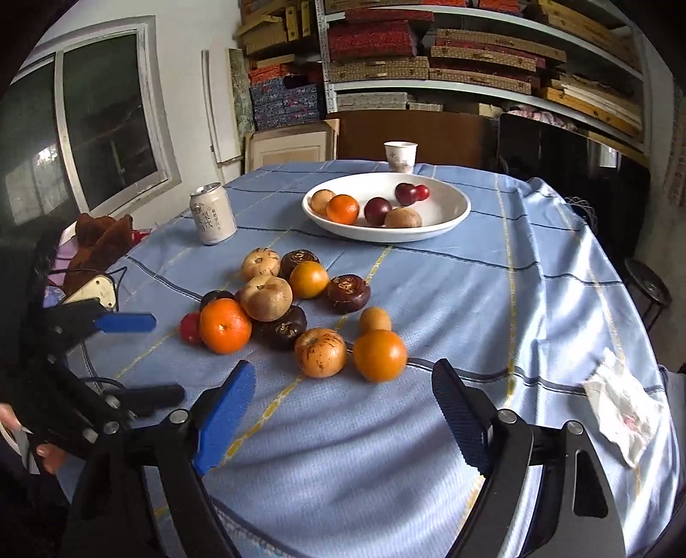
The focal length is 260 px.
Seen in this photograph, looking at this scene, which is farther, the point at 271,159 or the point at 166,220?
the point at 271,159

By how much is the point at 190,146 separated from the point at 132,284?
133.2 centimetres

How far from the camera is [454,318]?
22.8 centimetres

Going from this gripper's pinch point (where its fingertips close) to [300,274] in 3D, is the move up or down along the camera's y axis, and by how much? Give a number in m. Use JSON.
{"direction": "up", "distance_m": 0.053}

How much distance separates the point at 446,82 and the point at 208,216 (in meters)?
1.303

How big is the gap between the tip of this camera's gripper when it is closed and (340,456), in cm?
6.6

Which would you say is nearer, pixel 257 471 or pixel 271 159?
pixel 257 471

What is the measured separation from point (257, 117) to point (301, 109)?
0.367 meters

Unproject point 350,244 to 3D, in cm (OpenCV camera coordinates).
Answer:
(0.7, -6.2, 34.0)

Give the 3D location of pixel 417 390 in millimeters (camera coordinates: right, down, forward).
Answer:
(54, 72, 180)

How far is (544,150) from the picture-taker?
32.74 inches

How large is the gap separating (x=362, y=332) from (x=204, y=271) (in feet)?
0.817

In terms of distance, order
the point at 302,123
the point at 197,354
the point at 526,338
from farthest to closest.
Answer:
the point at 302,123 > the point at 197,354 > the point at 526,338

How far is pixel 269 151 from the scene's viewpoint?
4.730 ft

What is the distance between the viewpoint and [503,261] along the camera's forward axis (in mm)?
288

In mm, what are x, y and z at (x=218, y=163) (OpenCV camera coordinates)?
(-811, -827, 1411)

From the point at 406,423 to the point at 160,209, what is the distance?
1.554m

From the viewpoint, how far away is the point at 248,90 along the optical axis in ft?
4.397

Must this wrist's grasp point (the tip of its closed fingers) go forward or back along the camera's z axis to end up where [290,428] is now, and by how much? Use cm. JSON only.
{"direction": "forward", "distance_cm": 3.0}

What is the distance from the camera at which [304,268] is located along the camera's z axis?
0.250 metres

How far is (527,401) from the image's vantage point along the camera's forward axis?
0.493 ft

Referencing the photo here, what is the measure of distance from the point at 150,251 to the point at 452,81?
1.418m

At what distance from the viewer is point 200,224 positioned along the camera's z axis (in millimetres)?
361

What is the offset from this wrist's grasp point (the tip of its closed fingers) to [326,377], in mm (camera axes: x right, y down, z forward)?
(-14, 24, 53)

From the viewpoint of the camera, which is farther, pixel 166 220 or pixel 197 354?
pixel 166 220

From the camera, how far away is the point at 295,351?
0.623 feet

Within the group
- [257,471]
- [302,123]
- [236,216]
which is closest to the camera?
[257,471]
